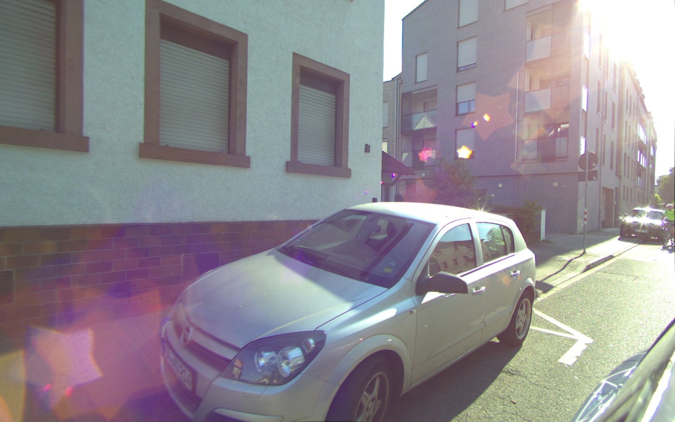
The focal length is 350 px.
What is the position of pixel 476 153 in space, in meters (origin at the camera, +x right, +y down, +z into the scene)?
(9.33, -3.36, 22.74)

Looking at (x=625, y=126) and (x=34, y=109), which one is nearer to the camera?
(x=34, y=109)

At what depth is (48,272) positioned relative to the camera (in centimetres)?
346

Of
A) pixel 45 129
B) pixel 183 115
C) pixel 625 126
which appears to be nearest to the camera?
pixel 45 129

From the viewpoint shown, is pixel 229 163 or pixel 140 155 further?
pixel 229 163

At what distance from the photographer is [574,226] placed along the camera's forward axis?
1901 cm

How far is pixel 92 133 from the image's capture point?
148 inches

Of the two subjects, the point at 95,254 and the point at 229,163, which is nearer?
the point at 95,254

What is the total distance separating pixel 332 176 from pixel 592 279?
6.07 m

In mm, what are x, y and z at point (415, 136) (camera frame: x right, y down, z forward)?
(6611, -5454, 28158)

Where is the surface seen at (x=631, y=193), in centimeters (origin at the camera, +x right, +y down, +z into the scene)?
(2944, -130, 3436)

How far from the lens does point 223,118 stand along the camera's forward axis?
4950 millimetres

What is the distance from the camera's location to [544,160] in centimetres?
1988

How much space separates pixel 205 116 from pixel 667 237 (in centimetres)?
2063

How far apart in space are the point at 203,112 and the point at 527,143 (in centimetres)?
2103

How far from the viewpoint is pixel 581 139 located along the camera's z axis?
18.6 m

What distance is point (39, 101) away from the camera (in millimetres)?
3563

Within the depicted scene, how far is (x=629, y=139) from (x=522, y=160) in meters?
19.9

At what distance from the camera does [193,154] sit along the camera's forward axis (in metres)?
4.48

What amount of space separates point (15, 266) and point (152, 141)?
1776 millimetres

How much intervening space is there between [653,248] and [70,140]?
1861 cm

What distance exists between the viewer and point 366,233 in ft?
13.6

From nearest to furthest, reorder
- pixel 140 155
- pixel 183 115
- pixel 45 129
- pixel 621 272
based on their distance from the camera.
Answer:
1. pixel 45 129
2. pixel 140 155
3. pixel 183 115
4. pixel 621 272
